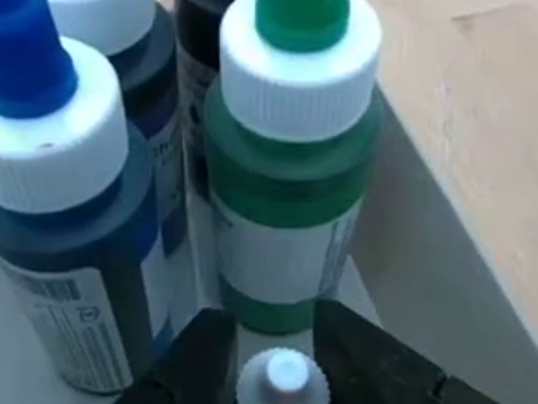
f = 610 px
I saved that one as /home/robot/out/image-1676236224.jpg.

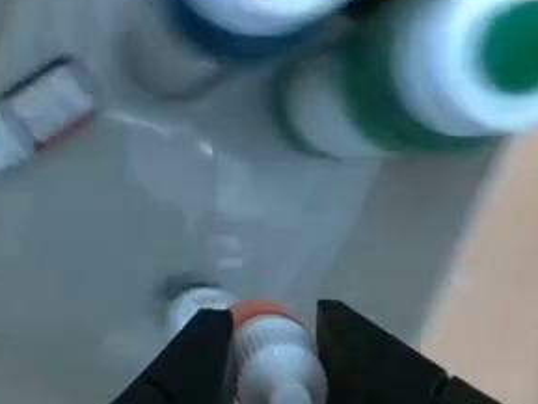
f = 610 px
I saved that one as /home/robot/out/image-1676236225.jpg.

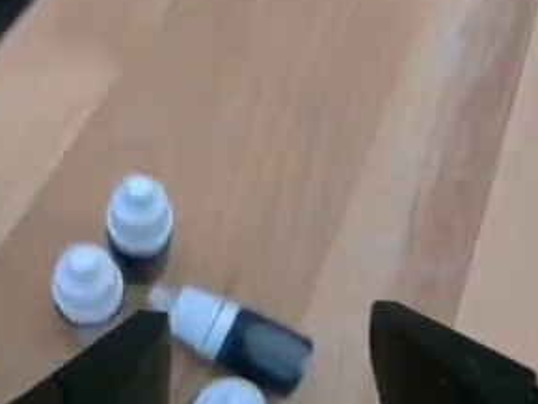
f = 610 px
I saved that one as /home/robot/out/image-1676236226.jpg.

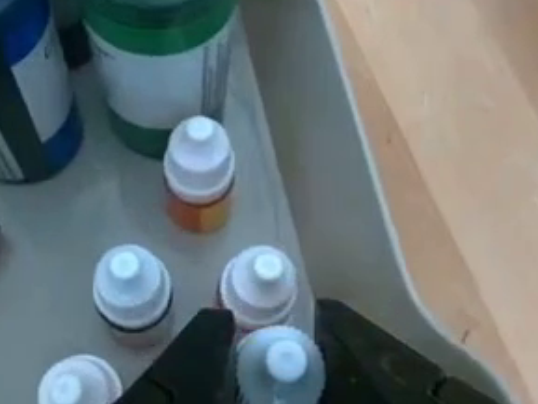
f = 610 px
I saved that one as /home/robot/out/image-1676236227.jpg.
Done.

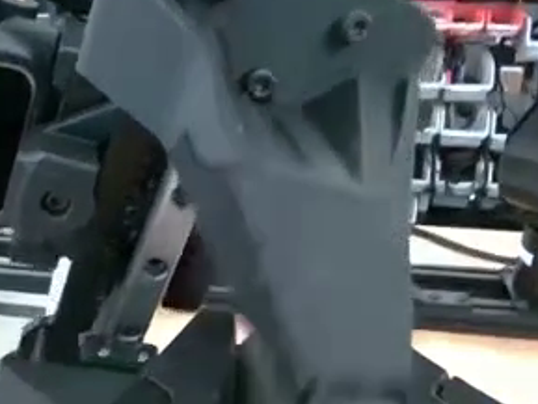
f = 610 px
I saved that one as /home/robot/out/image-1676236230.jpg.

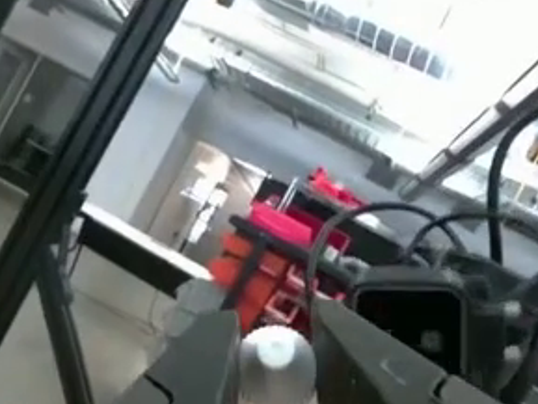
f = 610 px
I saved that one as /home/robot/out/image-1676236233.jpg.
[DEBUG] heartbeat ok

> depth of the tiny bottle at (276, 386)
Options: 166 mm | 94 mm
94 mm
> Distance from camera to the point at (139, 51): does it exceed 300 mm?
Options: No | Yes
Yes
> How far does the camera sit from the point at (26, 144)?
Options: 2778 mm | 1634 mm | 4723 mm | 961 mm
4723 mm
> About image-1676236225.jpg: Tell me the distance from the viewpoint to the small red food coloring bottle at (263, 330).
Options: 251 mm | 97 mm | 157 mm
97 mm
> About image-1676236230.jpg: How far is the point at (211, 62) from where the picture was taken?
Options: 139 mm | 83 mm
83 mm
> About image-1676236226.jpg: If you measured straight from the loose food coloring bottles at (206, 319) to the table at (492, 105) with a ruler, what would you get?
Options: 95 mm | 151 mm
151 mm
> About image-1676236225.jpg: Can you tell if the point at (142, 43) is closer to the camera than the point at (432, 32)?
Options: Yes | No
No
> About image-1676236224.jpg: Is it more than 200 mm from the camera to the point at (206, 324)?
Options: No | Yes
No
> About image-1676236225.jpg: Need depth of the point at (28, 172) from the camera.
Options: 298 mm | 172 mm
172 mm
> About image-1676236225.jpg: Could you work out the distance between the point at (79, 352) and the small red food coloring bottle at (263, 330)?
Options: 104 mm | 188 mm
104 mm
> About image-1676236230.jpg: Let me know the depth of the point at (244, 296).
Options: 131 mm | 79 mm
79 mm
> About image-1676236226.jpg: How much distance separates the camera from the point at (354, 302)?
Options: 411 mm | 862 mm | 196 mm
196 mm
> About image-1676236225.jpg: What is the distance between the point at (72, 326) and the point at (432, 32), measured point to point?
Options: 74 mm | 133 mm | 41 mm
133 mm
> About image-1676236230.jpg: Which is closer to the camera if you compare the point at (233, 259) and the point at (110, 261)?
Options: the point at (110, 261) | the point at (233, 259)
the point at (233, 259)
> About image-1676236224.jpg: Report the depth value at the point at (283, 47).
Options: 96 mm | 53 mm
96 mm
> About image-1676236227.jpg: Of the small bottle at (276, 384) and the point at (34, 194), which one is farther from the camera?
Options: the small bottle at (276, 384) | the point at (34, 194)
the point at (34, 194)
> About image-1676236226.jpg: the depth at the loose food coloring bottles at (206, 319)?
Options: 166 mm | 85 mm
166 mm
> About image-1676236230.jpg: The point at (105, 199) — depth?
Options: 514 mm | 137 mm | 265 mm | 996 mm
137 mm
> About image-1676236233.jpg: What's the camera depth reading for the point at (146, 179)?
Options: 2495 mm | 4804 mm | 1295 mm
4804 mm
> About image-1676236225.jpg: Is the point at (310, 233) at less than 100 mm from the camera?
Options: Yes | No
No
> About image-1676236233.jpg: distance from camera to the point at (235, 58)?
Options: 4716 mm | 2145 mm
4716 mm
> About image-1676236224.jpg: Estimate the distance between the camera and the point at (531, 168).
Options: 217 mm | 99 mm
217 mm
